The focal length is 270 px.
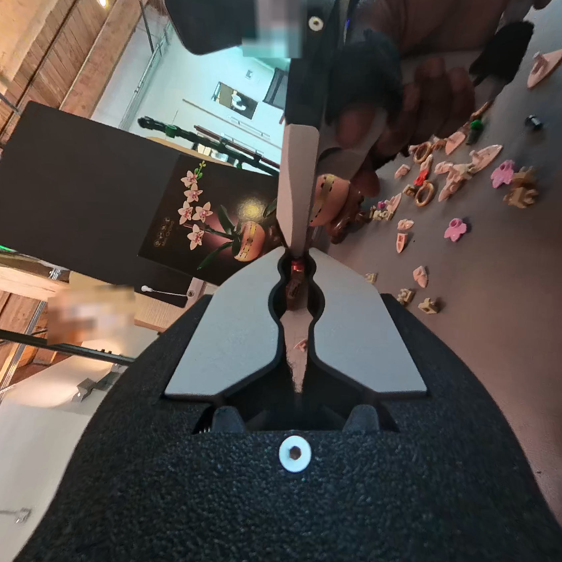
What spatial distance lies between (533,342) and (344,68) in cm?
14.1

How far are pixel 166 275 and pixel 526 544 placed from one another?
0.528m

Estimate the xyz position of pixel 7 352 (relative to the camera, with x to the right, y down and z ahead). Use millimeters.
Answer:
(-3879, 999, 4095)

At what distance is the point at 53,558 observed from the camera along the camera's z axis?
4.3 centimetres

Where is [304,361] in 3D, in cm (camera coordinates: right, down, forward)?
(3.0, 9.5, 32.2)

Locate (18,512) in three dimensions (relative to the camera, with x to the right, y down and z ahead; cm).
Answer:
(-358.9, 316.2, 406.5)

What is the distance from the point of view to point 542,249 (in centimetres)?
11.6

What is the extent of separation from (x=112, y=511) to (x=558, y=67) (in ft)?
0.842

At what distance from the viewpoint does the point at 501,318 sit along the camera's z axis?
4.93 inches

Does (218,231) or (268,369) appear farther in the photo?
(218,231)

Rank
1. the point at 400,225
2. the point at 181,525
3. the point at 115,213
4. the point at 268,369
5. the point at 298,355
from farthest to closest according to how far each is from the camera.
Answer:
1. the point at 115,213
2. the point at 298,355
3. the point at 400,225
4. the point at 268,369
5. the point at 181,525

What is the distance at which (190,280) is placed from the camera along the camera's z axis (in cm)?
50.1

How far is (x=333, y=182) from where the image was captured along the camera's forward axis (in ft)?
0.908

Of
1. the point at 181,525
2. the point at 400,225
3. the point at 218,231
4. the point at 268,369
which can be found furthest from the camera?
the point at 218,231

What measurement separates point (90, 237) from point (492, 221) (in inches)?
23.56

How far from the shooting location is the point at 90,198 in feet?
1.695

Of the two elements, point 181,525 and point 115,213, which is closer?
point 181,525

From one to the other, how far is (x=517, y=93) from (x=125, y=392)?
0.831 ft

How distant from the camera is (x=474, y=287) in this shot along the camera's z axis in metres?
0.143

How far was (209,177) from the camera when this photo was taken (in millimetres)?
437

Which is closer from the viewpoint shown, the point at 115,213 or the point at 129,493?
the point at 129,493

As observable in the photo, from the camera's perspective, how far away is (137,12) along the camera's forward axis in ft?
12.774

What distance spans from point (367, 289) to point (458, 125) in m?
0.123
